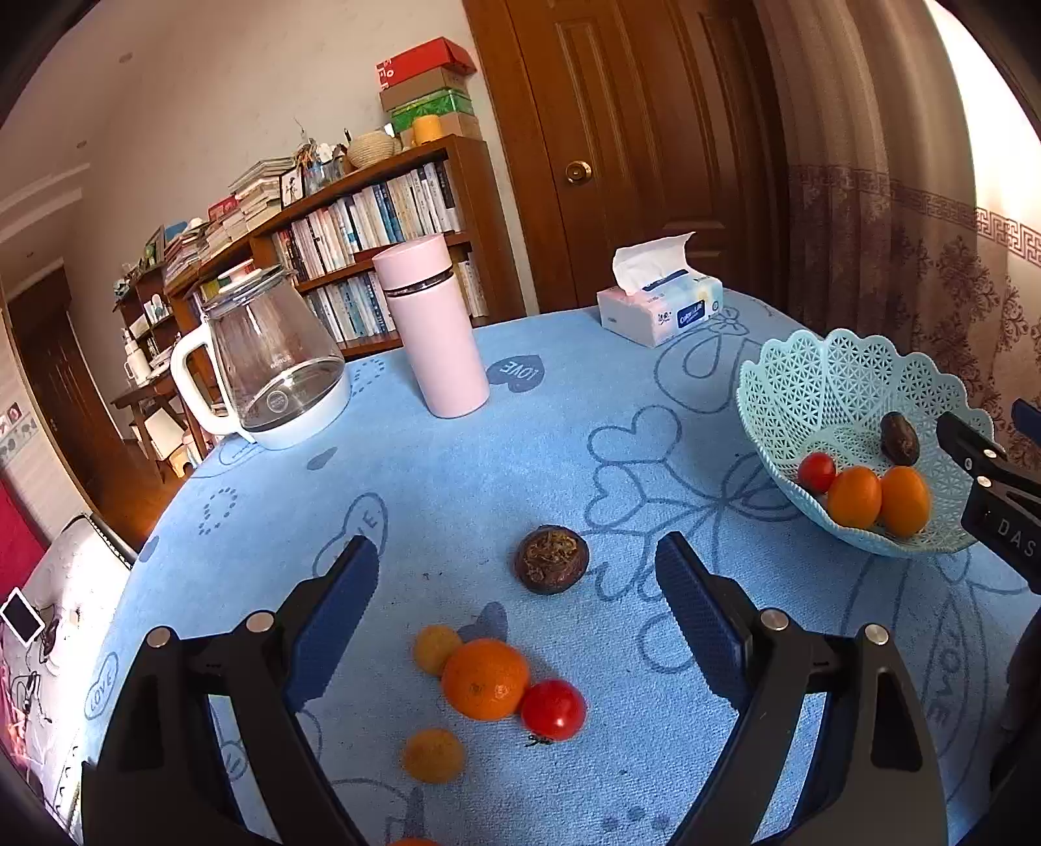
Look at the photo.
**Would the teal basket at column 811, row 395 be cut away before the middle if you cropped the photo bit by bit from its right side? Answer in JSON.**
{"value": "yes"}

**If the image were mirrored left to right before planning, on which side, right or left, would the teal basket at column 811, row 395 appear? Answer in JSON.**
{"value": "left"}

